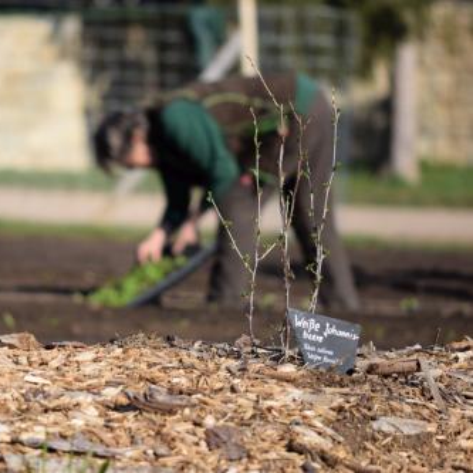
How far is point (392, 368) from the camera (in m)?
10.68
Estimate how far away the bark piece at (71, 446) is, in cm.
915.3
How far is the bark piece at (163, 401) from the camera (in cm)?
962.3
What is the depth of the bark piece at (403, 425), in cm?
988.8
